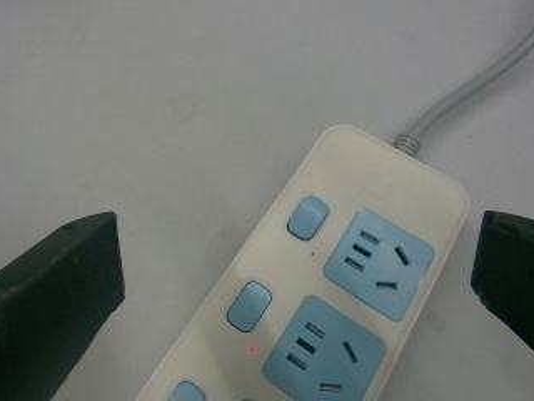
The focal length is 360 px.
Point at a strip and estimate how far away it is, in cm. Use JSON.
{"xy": [312, 284], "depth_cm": 13.8}
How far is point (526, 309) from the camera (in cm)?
7.6
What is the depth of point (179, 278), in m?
0.169
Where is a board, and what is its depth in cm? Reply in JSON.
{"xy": [352, 172], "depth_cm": 15.5}
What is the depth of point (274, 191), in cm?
18.4
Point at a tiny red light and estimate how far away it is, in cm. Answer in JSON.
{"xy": [251, 350], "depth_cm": 13.0}
